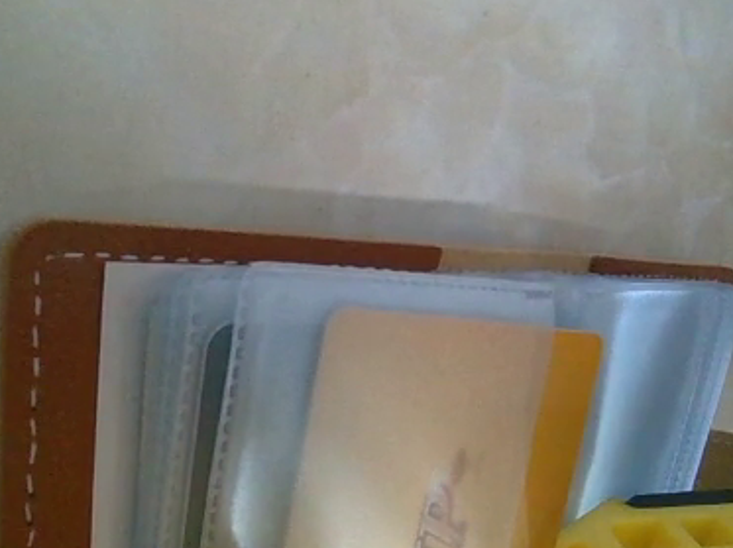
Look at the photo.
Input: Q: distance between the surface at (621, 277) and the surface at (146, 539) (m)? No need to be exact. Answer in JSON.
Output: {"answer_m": 0.10}
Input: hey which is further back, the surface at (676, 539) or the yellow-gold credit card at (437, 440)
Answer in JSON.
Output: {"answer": "surface at (676, 539)"}
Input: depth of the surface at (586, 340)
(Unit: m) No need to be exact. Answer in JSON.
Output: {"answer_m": 0.12}
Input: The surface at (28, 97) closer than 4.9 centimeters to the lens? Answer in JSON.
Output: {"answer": false}
